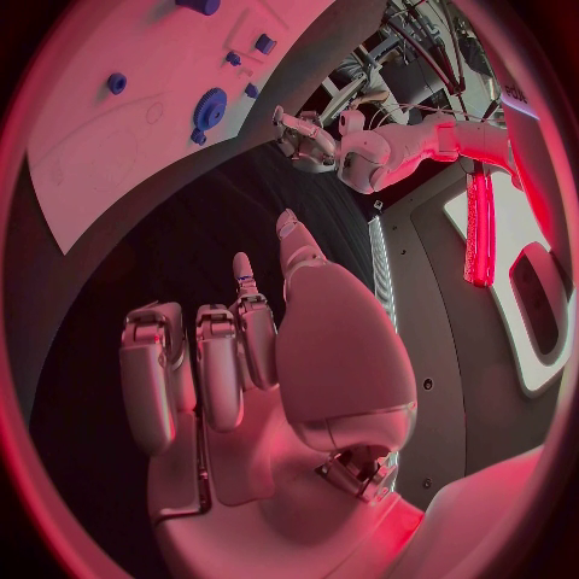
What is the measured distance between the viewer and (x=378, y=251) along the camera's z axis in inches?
85.25

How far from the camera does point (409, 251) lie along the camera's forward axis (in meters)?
1.711

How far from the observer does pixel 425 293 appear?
51.68 inches

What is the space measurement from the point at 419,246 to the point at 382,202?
49.97 inches

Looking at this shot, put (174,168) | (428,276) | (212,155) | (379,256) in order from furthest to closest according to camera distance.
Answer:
(379,256)
(428,276)
(212,155)
(174,168)

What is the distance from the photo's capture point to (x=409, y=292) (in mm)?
1464

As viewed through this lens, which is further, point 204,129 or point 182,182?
point 182,182

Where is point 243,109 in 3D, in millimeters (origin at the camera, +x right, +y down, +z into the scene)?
(-88, -305, 256)

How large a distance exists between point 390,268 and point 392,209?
1.230m

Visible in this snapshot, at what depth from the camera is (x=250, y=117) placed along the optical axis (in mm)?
320

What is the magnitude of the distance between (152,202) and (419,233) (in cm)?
259.9

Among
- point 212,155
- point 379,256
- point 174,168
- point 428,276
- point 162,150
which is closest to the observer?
point 162,150

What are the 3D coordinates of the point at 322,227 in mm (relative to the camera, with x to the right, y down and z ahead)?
(341, -443, 1395)

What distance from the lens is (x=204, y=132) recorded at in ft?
0.707

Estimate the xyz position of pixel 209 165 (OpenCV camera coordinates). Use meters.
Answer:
(-0.188, -0.246, 0.335)

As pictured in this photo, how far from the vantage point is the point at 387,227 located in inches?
89.20

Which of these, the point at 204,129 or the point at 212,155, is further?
the point at 212,155

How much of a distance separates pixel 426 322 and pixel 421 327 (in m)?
0.063

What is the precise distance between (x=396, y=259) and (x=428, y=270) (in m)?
0.482

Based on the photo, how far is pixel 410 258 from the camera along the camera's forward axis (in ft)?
5.396

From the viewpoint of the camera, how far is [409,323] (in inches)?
51.45

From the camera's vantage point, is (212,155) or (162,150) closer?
(162,150)

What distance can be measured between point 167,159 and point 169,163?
0.011m
